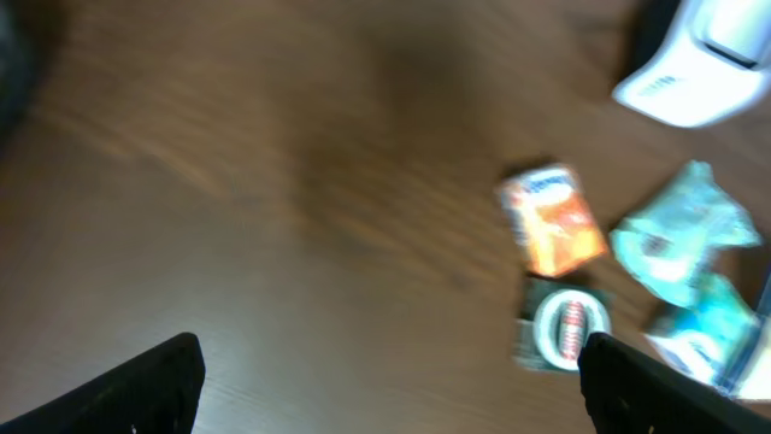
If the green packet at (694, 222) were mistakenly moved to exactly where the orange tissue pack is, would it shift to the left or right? left
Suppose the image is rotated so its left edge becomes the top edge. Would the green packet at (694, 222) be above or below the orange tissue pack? below
